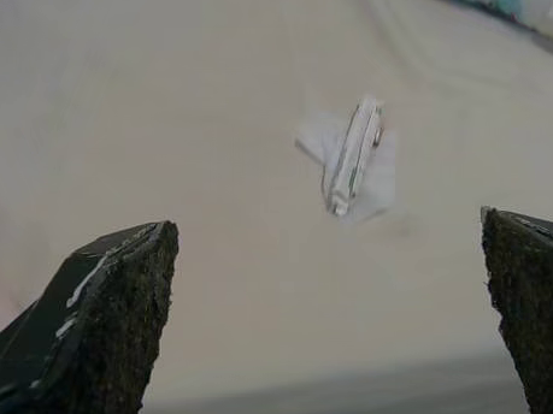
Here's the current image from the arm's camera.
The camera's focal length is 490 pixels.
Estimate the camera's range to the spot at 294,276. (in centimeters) ~41.8 centimeters
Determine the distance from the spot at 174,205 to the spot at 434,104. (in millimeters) ~293 millimeters
